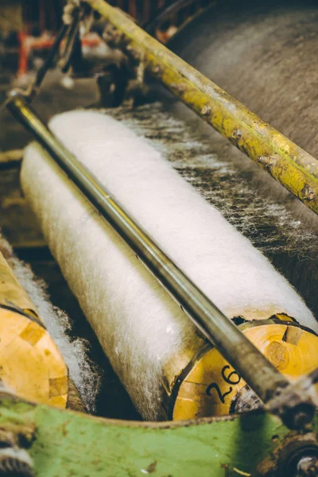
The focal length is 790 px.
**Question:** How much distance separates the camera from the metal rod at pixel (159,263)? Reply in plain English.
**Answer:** Relative to the camera, the metal rod at pixel (159,263) sits at a depth of 218.8 centimeters.

